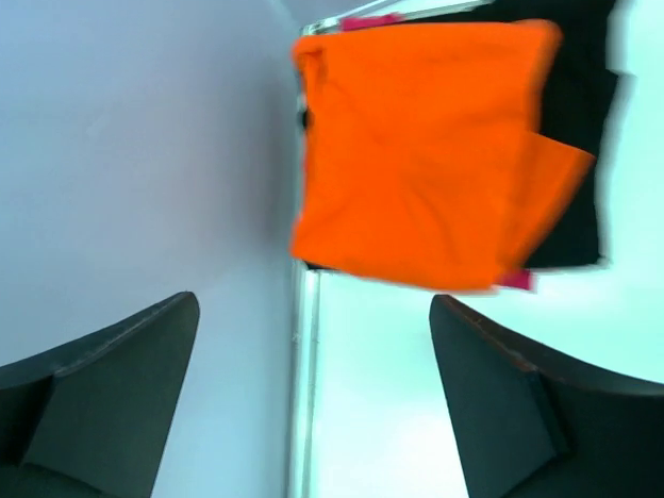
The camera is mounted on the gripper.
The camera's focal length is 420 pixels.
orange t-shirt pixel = (418,152)
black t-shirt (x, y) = (578,88)
